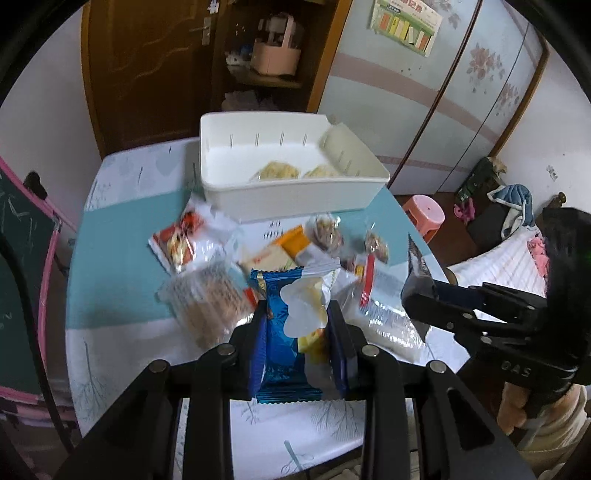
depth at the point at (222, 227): 28 centimetres.
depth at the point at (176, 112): 114 centimetres.
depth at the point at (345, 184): 34 centimetres.
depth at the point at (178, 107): 112 centimetres.
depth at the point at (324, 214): 40 centimetres.
